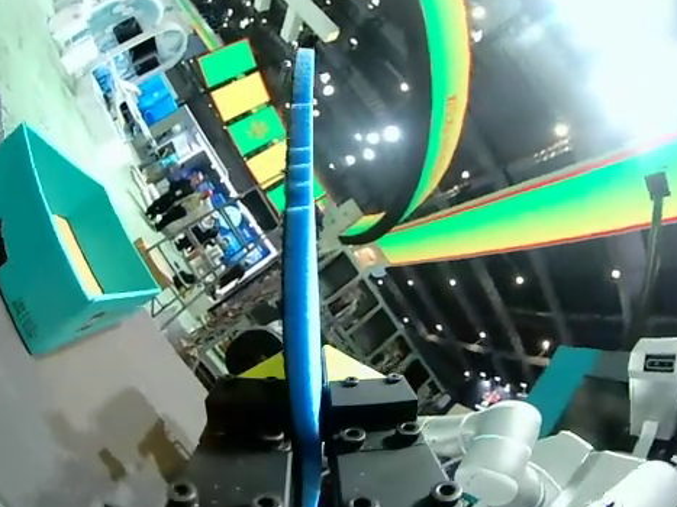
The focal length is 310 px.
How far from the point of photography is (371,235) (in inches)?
257.91

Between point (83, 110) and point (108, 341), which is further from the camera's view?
point (83, 110)

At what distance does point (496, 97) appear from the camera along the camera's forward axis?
386.4 centimetres

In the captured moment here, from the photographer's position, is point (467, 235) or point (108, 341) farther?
point (467, 235)

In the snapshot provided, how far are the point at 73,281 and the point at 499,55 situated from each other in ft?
16.327

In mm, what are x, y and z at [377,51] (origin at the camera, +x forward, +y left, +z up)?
(4652, -747, 3635)

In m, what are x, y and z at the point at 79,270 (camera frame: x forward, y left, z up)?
(0.494, 0.565, -0.046)

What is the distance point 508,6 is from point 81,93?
21.882 ft

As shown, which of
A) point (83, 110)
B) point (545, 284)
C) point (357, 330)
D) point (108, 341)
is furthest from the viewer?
point (545, 284)

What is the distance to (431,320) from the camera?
7614mm

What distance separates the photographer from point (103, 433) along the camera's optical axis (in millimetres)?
278

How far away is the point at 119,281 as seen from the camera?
0.575 meters

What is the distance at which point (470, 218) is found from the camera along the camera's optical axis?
15.967 ft

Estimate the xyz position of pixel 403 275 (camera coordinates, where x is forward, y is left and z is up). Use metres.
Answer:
(7.656, -1.651, -0.575)

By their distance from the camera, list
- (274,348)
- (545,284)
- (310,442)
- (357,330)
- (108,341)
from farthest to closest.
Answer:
(545,284) > (357,330) > (108,341) > (274,348) > (310,442)

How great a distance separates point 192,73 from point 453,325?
9187 millimetres

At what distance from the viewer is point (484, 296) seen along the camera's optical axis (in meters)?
6.278

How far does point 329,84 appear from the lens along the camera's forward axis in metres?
6.099

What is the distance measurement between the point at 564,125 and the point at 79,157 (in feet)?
21.195

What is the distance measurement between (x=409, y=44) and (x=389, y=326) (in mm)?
4394

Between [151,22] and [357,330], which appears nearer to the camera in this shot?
[357,330]

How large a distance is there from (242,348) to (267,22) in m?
8.182

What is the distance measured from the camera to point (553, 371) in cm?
194.4
